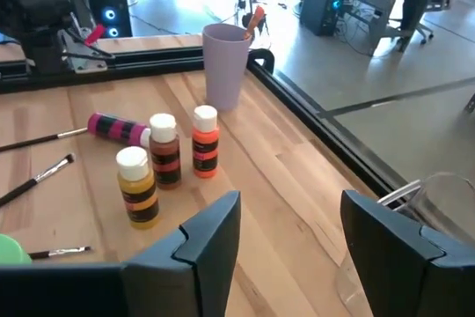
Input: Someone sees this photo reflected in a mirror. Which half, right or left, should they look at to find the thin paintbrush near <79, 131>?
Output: right
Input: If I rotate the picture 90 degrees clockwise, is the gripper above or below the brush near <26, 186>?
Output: below
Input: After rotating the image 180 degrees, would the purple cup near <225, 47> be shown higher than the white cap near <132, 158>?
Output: no
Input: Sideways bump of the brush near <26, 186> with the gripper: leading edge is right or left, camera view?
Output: left
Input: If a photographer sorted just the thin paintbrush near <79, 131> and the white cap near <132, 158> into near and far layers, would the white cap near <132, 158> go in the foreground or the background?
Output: the foreground
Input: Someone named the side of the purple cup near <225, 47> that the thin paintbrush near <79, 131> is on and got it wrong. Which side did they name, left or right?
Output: right
